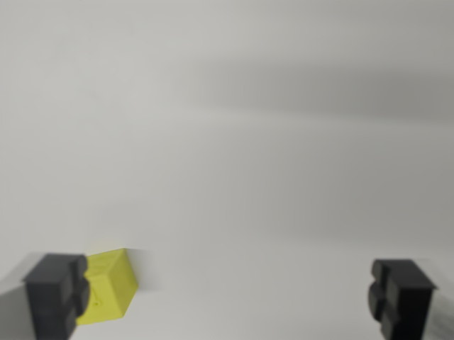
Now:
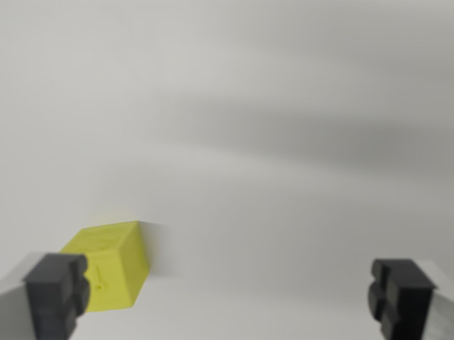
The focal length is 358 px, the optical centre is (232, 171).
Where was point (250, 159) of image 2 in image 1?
[208, 193]
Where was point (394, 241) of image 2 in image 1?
[330, 250]
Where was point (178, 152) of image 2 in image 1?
[151, 192]
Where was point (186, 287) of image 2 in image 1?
[168, 298]
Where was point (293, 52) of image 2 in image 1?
[231, 111]
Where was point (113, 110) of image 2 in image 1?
[97, 165]
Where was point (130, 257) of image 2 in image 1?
[119, 278]
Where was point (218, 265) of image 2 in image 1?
[192, 278]
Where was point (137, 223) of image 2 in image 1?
[125, 250]
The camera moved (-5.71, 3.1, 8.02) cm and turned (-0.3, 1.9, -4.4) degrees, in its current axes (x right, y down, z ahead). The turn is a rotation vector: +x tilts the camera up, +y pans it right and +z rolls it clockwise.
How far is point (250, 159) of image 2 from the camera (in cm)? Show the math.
Same point in image 1: (208, 193)
Lens distortion: small
With the camera's turn undone = (208, 193) rotated by (0.3, -1.9, 4.4) degrees = (195, 189)
Parallax in x = 195 - 250 = -55 px
Pixels from centre = 195 - 232 = -37 px
Depth = (focal length · move right - pixels from centre · move ahead) / parallax = (358 · (-5.71) - (-37) · 8.02) / (-55) = (-2044.18 - (-296.74)) / (-55) = -1747.44 / (-55) = 31.8 cm
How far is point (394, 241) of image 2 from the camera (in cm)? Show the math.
Same point in image 1: (330, 250)
Lens distortion: small
With the camera's turn undone = (330, 250) rotated by (0.3, -1.9, 4.4) degrees = (311, 254)
Parallax in x = 311 - 394 = -83 px
Pixels from centre = 311 - 232 = 79 px
Depth = (focal length · move right - pixels from centre · move ahead) / parallax = (358 · (-5.71) - 79 · 8.02) / (-83) = (-2044.18 - 633.58) / (-83) = -2677.76 / (-83) = 32.3 cm
